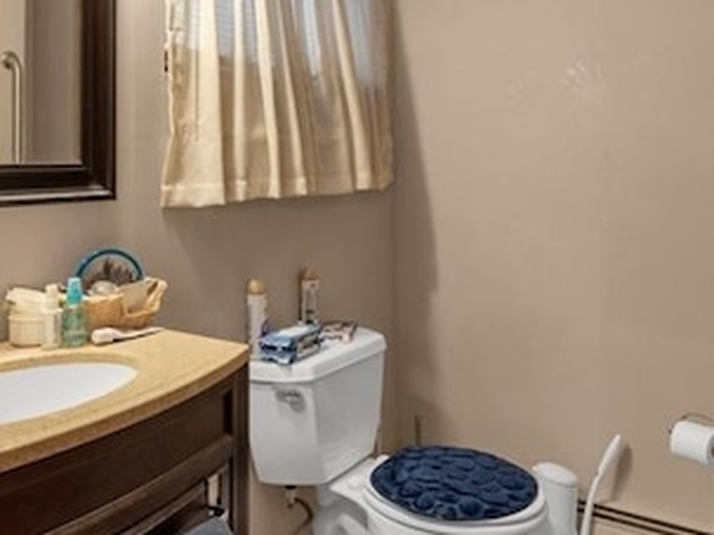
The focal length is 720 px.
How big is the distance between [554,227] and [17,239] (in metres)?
1.62

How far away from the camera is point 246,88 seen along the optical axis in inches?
73.7

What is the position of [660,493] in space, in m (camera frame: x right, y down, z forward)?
(0.93, 0.67, 2.29)

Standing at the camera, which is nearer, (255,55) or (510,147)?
(255,55)

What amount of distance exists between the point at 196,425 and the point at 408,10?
5.96ft

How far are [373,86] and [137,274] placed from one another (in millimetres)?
1148

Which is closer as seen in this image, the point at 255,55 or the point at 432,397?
the point at 255,55

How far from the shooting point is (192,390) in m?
1.15

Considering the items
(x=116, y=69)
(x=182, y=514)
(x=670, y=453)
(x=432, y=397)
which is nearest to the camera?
(x=182, y=514)

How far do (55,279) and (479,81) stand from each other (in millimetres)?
1546

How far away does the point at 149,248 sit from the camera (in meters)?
1.70

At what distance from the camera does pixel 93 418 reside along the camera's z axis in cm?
98

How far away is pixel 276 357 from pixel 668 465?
1263mm

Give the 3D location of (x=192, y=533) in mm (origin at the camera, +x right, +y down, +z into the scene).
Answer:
(-253, 402, 1164)

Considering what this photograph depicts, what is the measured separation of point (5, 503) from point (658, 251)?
189 centimetres

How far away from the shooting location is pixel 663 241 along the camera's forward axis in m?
2.18

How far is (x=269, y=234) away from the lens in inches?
80.9

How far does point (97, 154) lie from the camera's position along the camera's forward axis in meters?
1.53

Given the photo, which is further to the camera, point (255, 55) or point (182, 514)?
point (255, 55)

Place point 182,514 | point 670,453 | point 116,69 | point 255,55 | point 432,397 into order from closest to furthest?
point 182,514, point 116,69, point 255,55, point 670,453, point 432,397

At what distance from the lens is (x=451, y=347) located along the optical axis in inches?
102

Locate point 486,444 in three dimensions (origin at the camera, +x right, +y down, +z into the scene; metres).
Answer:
(0.45, 0.60, 2.57)

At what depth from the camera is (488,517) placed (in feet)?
5.80
